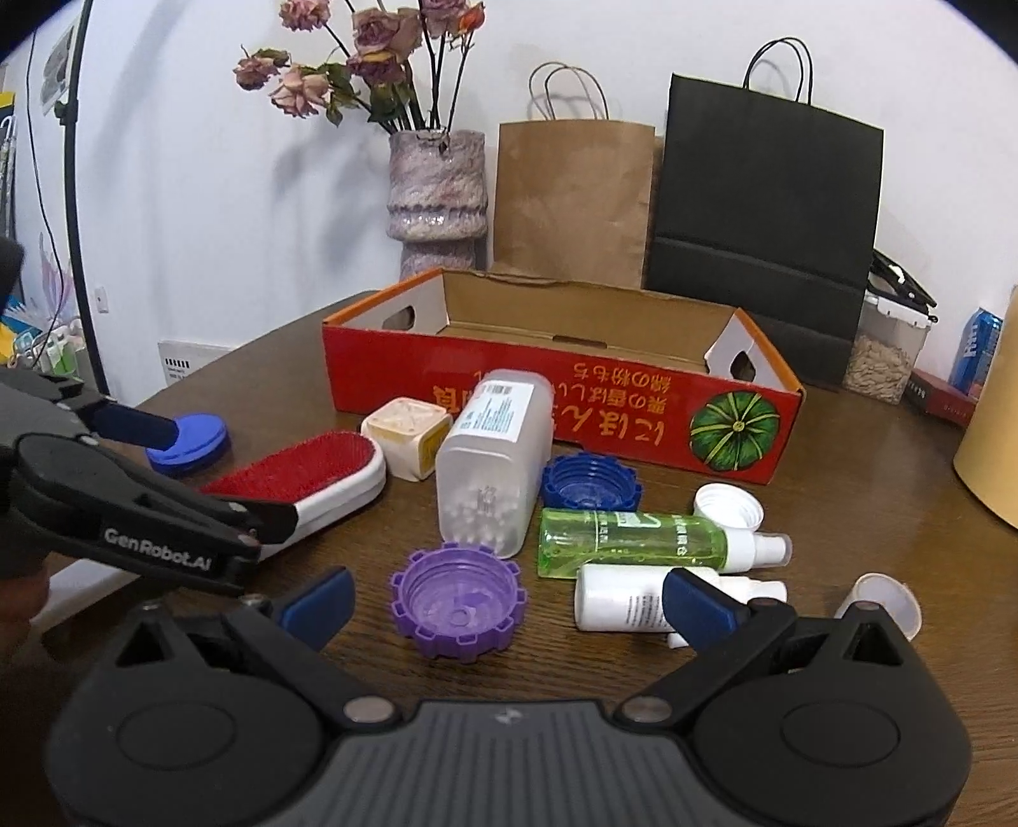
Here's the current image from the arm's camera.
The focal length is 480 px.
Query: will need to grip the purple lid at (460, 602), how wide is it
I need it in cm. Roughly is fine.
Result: Around 5 cm across.
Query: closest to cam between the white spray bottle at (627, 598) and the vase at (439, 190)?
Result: The closer one is the white spray bottle.
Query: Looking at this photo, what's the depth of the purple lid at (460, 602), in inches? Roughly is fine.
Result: The depth is 7 in.
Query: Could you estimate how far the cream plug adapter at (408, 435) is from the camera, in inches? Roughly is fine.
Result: 10 in, roughly.
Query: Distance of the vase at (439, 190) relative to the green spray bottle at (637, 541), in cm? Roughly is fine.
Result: Best guess: 49 cm.
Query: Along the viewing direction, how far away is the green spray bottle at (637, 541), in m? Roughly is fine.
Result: The camera is 0.20 m from the green spray bottle at (637, 541).
